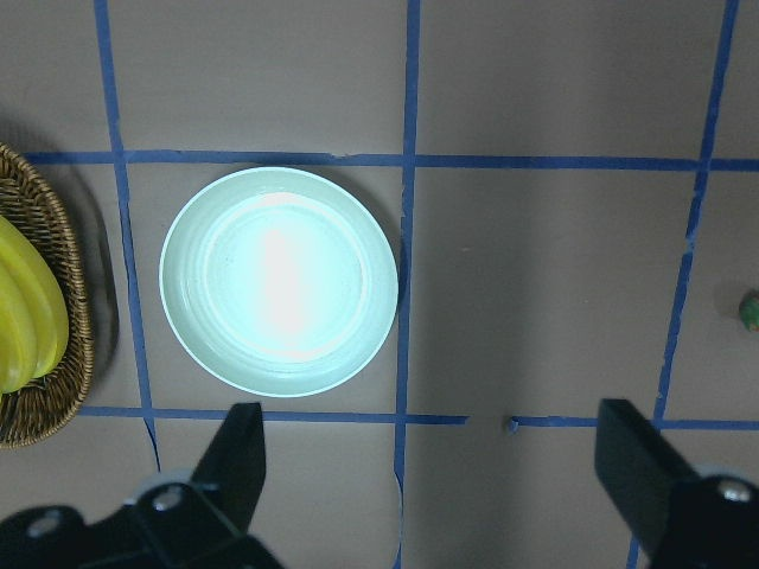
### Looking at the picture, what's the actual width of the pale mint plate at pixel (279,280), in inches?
7.7

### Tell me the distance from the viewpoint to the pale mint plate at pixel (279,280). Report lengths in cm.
47.4

